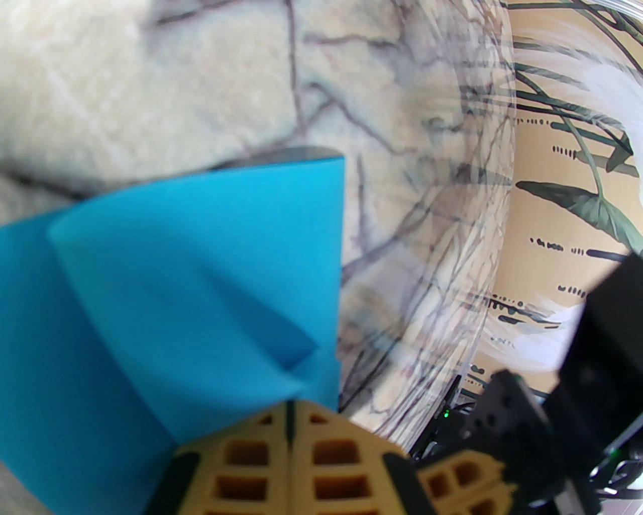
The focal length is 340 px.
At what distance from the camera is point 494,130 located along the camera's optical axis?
0.26 metres

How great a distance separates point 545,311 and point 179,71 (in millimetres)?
771

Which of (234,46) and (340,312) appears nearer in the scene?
(234,46)

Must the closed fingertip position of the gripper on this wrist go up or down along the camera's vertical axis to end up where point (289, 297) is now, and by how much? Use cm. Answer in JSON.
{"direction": "up", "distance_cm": 3.4}

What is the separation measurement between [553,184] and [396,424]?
21.46 inches

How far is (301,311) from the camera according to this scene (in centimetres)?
8.4

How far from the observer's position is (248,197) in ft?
0.20

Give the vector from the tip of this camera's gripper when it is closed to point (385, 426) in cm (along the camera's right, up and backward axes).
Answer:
(7.0, -7.7, -10.8)

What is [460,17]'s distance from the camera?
0.470ft

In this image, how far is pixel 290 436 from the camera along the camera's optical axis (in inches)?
2.70

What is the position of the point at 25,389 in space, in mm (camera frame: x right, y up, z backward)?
(-43, -23, -36)

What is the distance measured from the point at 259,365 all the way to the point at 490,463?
9.7 centimetres

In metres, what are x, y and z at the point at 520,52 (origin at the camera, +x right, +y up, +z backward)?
(0.428, 0.365, -0.418)

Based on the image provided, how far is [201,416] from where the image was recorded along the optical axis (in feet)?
0.21

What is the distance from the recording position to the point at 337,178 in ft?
0.27

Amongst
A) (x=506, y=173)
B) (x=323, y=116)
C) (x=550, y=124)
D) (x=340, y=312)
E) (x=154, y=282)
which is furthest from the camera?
(x=550, y=124)

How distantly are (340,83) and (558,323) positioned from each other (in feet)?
2.47

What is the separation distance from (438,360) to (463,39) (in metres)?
0.27

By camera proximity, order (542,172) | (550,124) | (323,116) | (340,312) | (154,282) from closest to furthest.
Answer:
1. (154,282)
2. (323,116)
3. (340,312)
4. (550,124)
5. (542,172)

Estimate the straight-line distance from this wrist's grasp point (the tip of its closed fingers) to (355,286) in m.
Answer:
0.04

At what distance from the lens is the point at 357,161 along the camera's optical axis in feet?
0.29

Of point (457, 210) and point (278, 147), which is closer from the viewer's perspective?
point (278, 147)

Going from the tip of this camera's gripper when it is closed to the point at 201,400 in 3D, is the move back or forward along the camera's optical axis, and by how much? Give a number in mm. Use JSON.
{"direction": "back", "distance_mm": 27}

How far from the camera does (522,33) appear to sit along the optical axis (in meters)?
0.40

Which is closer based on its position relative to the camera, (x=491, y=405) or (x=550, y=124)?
(x=491, y=405)

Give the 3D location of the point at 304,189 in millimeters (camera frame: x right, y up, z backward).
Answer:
(3, 13, -73)
